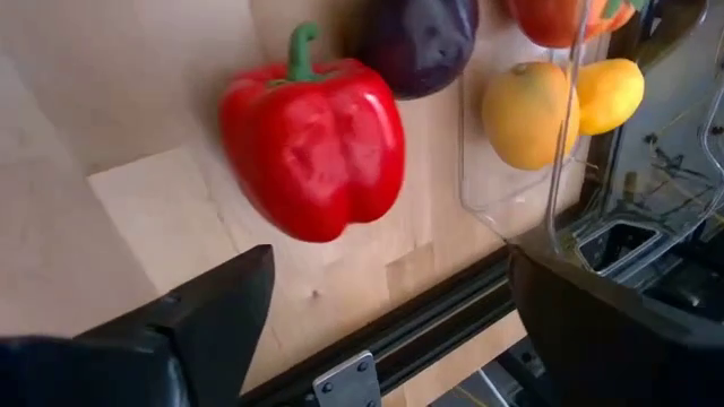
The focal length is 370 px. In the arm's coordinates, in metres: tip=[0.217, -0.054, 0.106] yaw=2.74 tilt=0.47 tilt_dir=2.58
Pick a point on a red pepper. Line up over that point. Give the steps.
Red pepper: pixel (313, 143)
Spot straight below the gripper: (331, 204)
Gap right in the image ≈ -0.006 m
Gap up in the image ≈ 0.027 m
Image right, in the arm's axes = (cos(yaw), sin(yaw)) = (cos(2.74), sin(2.74)) = (-0.920, 0.391)
Image up, in the arm's axes = (-sin(yaw), cos(yaw)) = (-0.391, -0.920)
Move = gap right · image right + gap up · image up = -0.006 · (-0.920, 0.391) + 0.027 · (-0.391, -0.920) = (-0.005, -0.027) m
Goal = tip + move = (0.217, -0.054) + (-0.005, -0.027) = (0.212, -0.081) m
Length of the move = √((-0.005)² + (-0.027)²) = 0.027 m
Lined up to begin with (within 0.02 m)? 0.027 ≥ 0.02, so no
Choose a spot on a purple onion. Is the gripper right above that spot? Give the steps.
Purple onion: pixel (419, 41)
Spot straight below the gripper: (331, 204)
Gap right in the image ≈ 0.055 m
Gap up in the image ≈ 0.060 m
Image right, in the arm's axes = (cos(yaw), sin(yaw)) = (cos(2.74), sin(2.74)) = (-0.920, 0.391)
Image up, in the arm's axes = (-sin(yaw), cos(yaw)) = (-0.391, -0.920)
Move = gap right · image right + gap up · image up = 0.055 · (-0.920, 0.391) + 0.060 · (-0.391, -0.920) = (-0.074, -0.034) m
Goal = tip + move = (0.217, -0.054) + (-0.074, -0.034) = (0.143, -0.088) m
Length of the move = √((-0.074)² + (-0.034)²) = 0.081 m
Lined up (within 0.02 m)? 0.081 ≥ 0.02, so no
